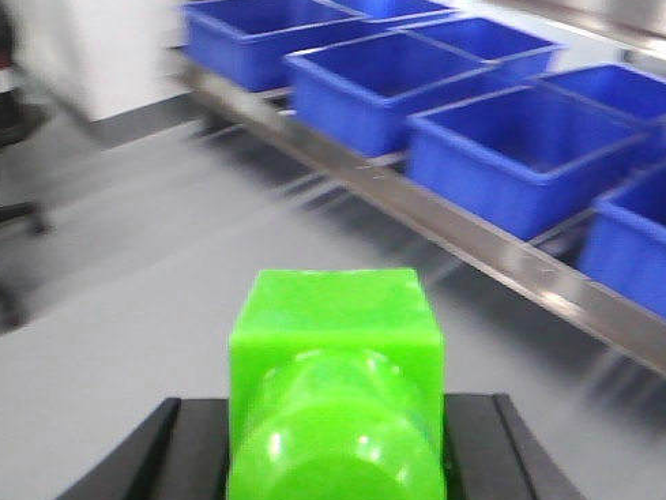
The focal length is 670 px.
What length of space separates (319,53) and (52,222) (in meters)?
0.946

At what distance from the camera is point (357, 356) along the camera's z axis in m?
0.101

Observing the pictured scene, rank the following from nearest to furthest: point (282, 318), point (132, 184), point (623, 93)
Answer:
point (282, 318) < point (623, 93) < point (132, 184)

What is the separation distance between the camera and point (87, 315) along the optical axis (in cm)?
171.0

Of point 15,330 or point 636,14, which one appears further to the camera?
point 15,330

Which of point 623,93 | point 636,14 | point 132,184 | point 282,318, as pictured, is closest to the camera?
point 282,318

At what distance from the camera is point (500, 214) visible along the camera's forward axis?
4.473 ft

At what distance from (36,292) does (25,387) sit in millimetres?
325

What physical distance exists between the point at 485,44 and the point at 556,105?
67.2 centimetres

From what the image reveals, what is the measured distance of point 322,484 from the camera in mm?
86

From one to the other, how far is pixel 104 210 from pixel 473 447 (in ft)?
6.839

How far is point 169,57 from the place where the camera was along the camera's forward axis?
6.701 ft

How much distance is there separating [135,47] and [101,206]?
1.771 feet

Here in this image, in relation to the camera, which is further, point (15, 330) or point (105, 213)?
point (105, 213)

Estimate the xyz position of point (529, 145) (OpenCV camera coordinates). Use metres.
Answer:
(0.507, -0.273, 1.758)

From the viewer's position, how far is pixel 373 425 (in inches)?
3.47

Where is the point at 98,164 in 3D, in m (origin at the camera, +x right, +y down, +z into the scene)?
(-0.787, -0.288, 2.249)

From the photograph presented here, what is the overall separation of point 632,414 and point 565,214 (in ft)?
1.567

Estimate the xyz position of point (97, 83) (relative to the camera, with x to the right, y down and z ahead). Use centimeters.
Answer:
(-76.1, -53.6, 216.5)

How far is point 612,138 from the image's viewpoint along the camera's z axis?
1.600m

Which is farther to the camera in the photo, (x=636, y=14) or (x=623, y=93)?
(x=623, y=93)

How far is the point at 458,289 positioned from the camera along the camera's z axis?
1.807m

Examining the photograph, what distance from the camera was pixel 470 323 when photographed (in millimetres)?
1712
